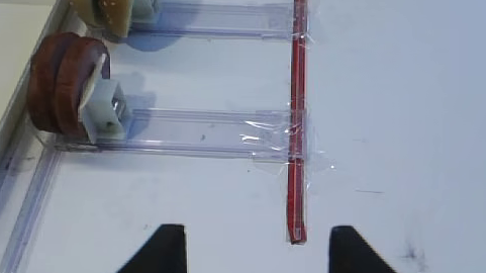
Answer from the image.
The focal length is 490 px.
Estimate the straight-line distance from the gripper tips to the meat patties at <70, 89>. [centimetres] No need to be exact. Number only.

21

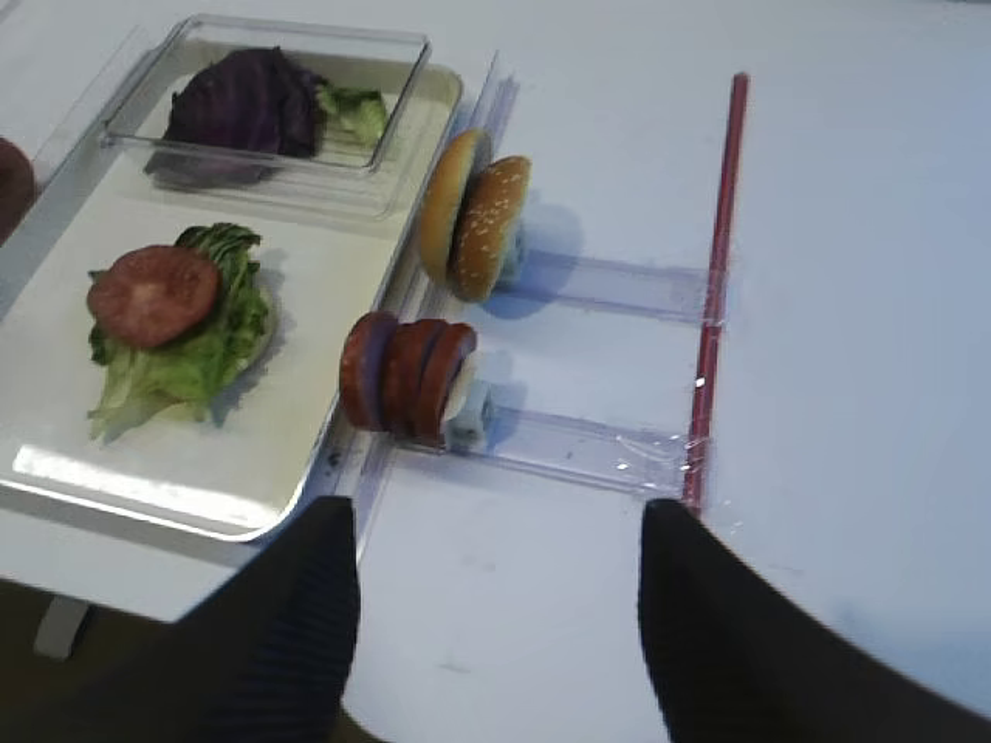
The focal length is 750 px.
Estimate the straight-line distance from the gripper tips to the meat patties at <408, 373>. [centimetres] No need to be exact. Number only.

25

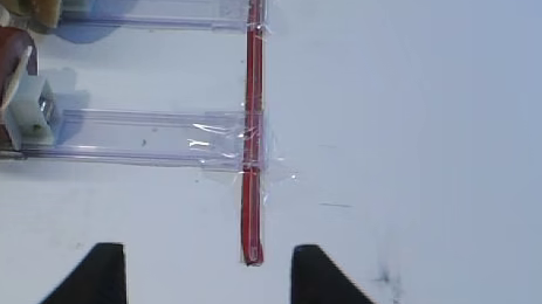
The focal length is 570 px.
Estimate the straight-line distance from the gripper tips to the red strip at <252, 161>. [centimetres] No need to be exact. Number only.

22

